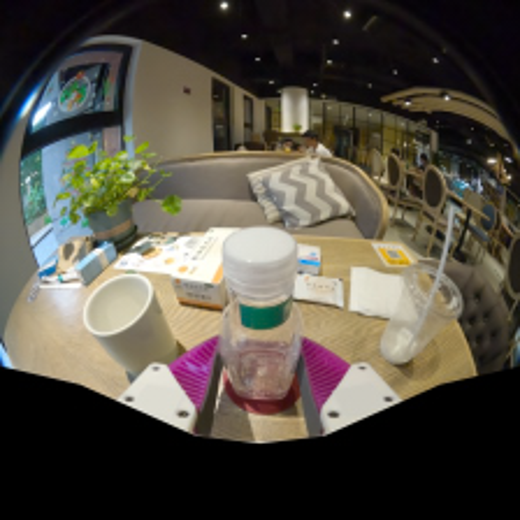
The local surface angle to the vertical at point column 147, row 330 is 2°.
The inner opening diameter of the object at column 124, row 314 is 0.079m.
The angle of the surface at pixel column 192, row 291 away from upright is 1°.
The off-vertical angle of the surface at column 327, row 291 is 89°.
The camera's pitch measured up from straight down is 56°.
